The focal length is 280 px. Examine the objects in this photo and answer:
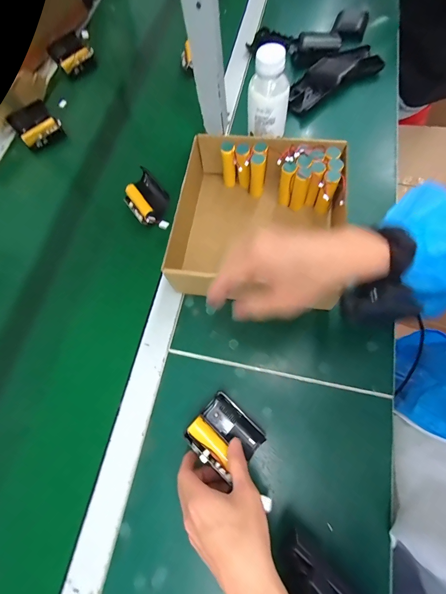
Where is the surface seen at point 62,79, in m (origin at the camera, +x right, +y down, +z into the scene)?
(-0.373, -0.507, 0.656)

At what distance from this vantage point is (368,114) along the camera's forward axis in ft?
1.816

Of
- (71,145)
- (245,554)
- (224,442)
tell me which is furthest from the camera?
(71,145)

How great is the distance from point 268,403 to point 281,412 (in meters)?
0.020

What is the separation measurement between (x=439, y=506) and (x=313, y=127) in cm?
60.1

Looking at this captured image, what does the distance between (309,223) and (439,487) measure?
0.380 meters

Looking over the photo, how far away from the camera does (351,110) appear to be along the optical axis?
0.550 meters

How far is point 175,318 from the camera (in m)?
0.414

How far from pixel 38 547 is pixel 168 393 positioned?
394 mm

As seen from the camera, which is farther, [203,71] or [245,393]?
[203,71]

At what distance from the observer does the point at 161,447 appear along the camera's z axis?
0.348 meters

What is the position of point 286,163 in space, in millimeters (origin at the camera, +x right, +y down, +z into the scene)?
(90, -189, 398)

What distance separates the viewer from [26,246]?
0.601m

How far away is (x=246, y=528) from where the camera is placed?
0.247m

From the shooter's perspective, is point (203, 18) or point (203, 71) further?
point (203, 71)

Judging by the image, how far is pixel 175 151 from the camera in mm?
957

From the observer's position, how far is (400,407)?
0.343 meters

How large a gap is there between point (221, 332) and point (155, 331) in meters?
0.097

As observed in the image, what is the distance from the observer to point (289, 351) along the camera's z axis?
1.266 ft

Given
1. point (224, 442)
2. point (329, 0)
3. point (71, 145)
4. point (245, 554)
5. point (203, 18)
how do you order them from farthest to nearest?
point (329, 0), point (71, 145), point (203, 18), point (224, 442), point (245, 554)

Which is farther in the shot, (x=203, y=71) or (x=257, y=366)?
(x=203, y=71)

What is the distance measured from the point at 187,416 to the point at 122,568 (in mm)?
169

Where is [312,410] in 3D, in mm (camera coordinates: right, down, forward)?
(115, 146, 363)
